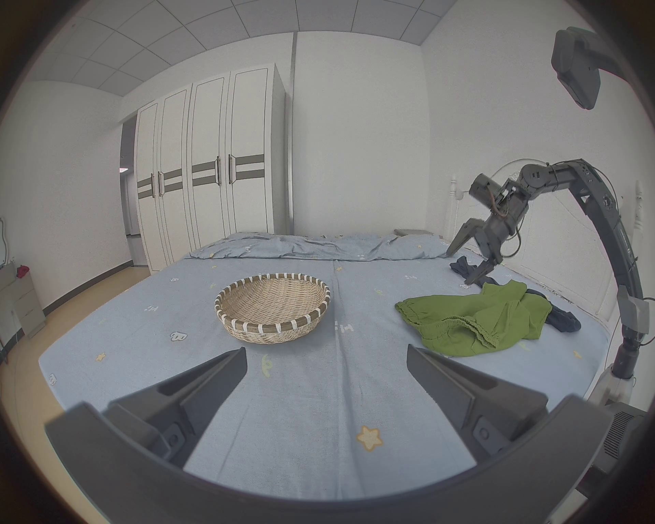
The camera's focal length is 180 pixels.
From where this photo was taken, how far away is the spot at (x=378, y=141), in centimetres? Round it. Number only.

161

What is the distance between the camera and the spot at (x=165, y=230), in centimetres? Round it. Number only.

133

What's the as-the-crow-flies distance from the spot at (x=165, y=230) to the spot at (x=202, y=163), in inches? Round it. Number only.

30

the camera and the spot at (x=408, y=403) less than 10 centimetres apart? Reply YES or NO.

NO

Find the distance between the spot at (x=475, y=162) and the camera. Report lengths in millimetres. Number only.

980

